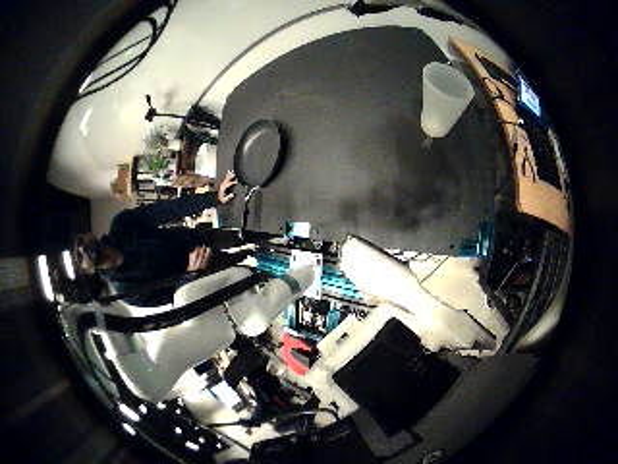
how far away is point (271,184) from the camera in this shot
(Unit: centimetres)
I'd estimate 49.8 centimetres.
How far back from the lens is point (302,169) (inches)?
The depth is 16.8 inches.
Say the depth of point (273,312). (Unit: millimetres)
324 millimetres.
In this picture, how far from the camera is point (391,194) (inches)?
It's about 12.2 inches away.
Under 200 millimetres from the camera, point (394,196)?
no
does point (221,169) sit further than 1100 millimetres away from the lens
no
